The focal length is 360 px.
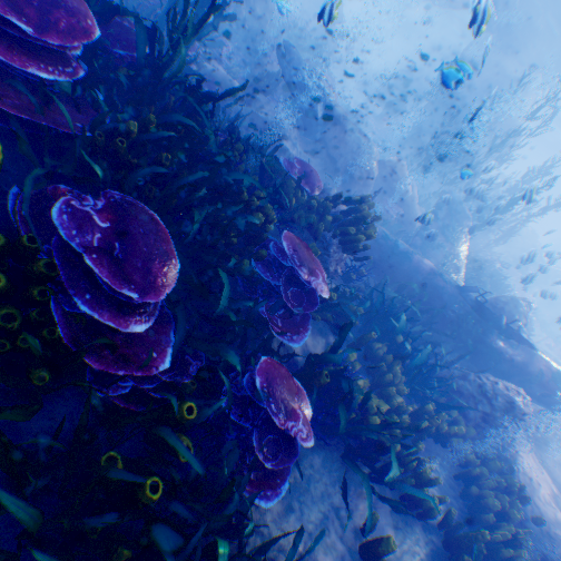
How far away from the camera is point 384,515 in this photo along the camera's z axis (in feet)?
16.5

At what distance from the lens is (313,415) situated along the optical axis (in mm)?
4671

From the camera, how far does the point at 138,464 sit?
2.90 meters

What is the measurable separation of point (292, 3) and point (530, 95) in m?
18.0

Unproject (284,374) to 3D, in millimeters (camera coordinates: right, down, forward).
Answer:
(47, 1068, 4135)

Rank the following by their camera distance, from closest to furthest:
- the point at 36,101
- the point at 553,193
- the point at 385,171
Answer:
the point at 36,101, the point at 385,171, the point at 553,193

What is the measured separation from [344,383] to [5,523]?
3632mm

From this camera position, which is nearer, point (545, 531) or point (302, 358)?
point (302, 358)

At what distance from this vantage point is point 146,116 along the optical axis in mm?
4233

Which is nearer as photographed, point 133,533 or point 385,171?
point 133,533

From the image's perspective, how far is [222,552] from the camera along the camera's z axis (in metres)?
2.59

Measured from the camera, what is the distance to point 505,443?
8070 mm

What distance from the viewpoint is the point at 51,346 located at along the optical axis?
114 inches

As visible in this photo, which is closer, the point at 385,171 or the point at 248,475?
the point at 248,475

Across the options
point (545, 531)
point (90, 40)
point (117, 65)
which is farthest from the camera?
point (545, 531)

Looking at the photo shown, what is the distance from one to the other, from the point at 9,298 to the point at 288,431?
2.79 m

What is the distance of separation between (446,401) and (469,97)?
2566cm

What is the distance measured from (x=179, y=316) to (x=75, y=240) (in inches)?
48.7

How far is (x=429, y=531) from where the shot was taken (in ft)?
17.9

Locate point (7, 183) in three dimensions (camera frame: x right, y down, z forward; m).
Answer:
(-2.44, -0.88, 3.17)

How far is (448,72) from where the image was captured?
7.65 metres

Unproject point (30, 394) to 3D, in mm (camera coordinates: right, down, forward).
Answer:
(-2019, 915, 2940)

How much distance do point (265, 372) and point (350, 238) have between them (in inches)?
136
